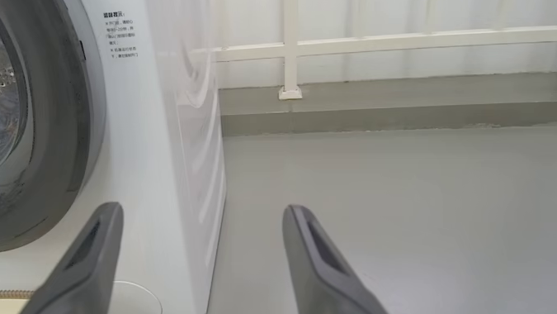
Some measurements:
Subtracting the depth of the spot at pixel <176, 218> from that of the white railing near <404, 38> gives 76.8 cm.
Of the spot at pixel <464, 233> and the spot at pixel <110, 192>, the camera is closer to the spot at pixel <110, 192>.
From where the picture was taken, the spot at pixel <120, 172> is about 45.6 cm away.
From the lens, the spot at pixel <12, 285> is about 54.5 cm away.
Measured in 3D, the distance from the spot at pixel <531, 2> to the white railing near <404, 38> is 35.8 cm.
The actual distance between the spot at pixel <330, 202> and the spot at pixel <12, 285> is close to 66.0 cm.
